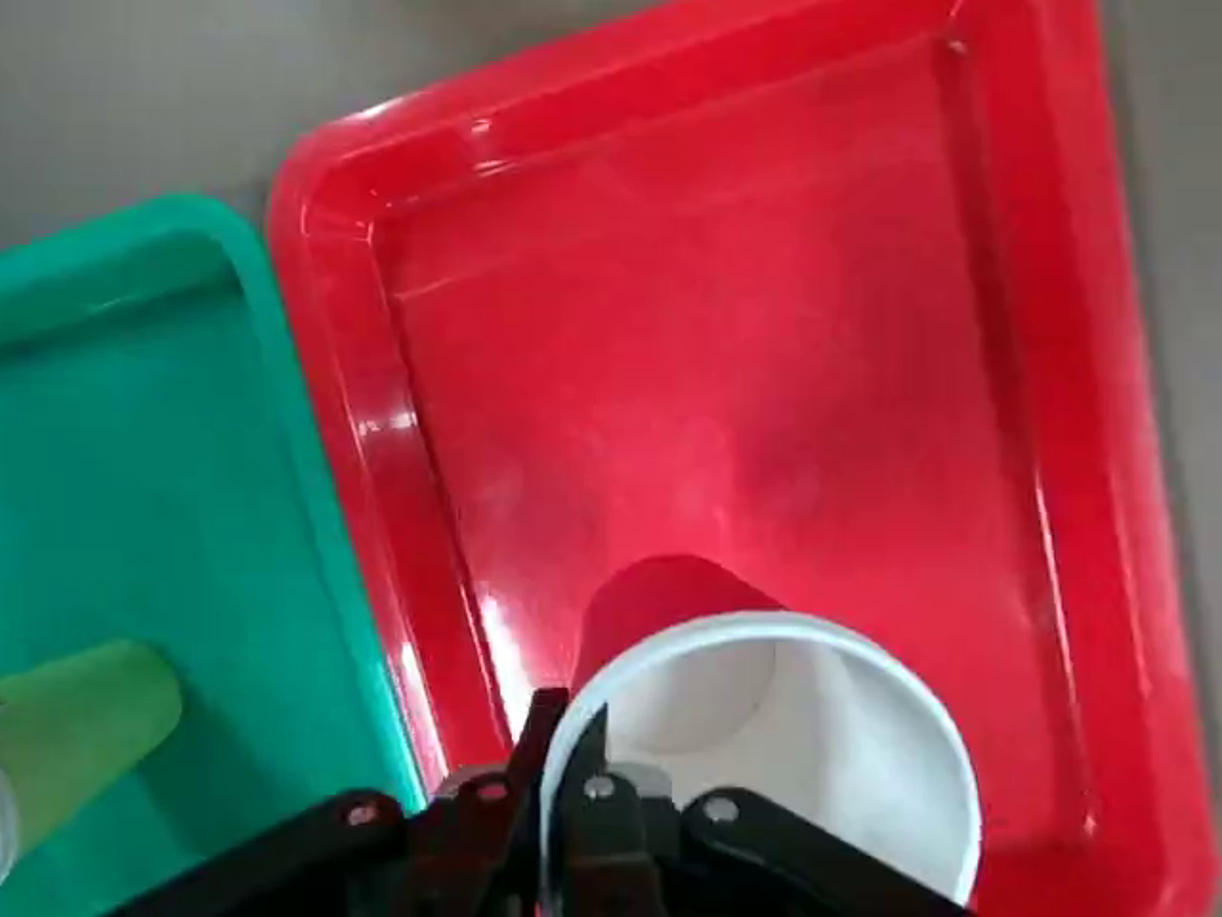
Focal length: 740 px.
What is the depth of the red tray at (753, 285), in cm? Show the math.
True size ~ 25.7 cm
Edge pixels: (356, 541), (1153, 427)
Size in the image = sqrt((1153 - 356)**2 + (541 - 427)**2) = 805 px
Depth = focal length * true size / size in the image = 740 * 25.7 / 805 = 23.6 cm
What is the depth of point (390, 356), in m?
0.279
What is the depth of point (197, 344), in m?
0.301
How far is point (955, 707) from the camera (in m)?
0.268
